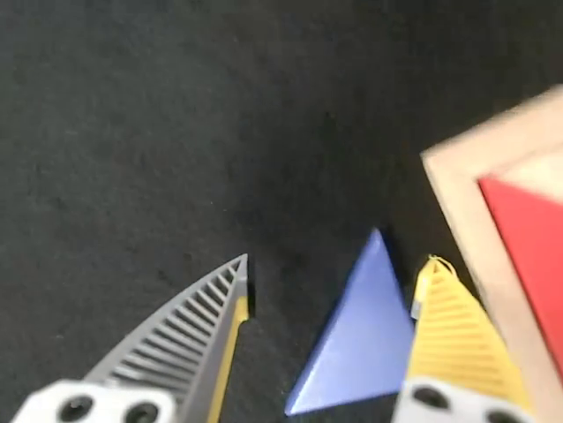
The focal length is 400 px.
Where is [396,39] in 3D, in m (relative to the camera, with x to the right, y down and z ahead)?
(0.031, -0.046, 0.107)

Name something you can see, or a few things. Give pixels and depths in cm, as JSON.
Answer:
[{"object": "violet-blue triangle", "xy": [363, 344], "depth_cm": 12.6}]

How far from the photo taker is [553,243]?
111 millimetres

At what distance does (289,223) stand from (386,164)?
0.111 ft

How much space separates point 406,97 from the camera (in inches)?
4.36

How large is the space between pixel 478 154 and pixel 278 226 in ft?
0.196

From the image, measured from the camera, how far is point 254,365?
5.25 inches

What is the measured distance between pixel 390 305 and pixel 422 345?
32 millimetres

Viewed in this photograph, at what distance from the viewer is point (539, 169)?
0.109 meters

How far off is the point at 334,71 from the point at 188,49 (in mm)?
43

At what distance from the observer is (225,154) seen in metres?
0.122

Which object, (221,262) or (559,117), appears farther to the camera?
(221,262)

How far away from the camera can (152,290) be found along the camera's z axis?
135 mm

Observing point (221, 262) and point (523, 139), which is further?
point (221, 262)

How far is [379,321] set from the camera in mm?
124

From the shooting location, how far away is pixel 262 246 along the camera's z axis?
12.7cm

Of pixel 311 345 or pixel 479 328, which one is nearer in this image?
pixel 479 328

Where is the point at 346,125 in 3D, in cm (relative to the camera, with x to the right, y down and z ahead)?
(1.9, -2.5, 11.5)
